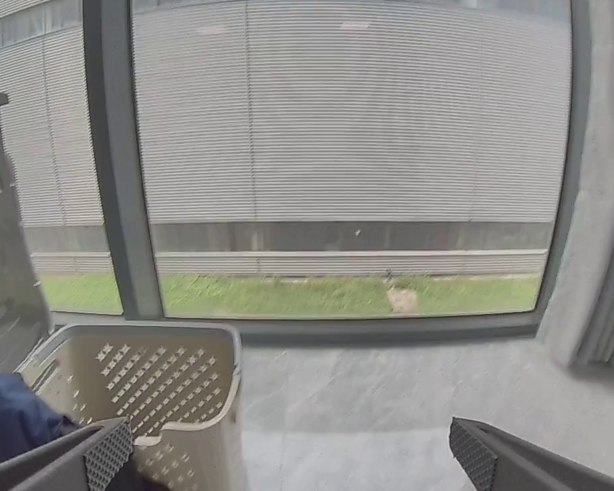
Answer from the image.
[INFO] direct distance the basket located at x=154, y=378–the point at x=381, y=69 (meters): 1.00
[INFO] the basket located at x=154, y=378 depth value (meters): 0.65
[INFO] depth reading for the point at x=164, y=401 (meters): 0.67
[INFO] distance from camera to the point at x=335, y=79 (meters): 0.95
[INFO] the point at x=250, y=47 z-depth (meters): 0.91
